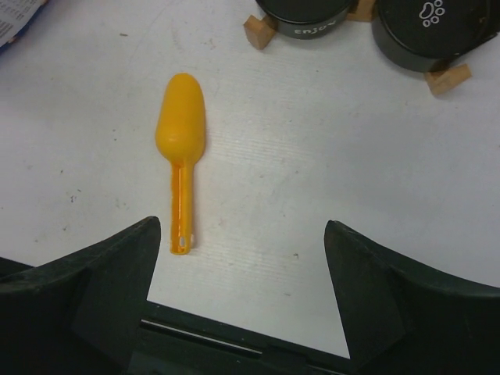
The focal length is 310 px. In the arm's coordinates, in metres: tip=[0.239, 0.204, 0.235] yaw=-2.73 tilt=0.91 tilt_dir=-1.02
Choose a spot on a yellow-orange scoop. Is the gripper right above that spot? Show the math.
Yellow-orange scoop: pixel (181, 121)
Where the gripper would land: (278, 207)
Error right in the picture: about -0.112 m
Error up in the picture: about 0.103 m
Picture right, in the arm's axes = (cos(yaw), sin(yaw)) = (cos(-2.73), sin(-2.73)) = (-0.916, -0.400)
Picture up, in the arm's axes = (-sin(yaw), cos(yaw)) = (0.400, -0.916)
Move = error right * picture right + error up * picture up = -0.112 * (-0.916, -0.400) + 0.103 * (0.400, -0.916) = (0.144, -0.050) m
Goal = tip + move = (0.239, 0.204) + (0.144, -0.050) = (0.383, 0.154) m
Length of the move = sqrt(0.144^2 + (-0.050)^2) = 0.152 m
Lined up (within 0.02 m)? 0.152 >= 0.02, so no
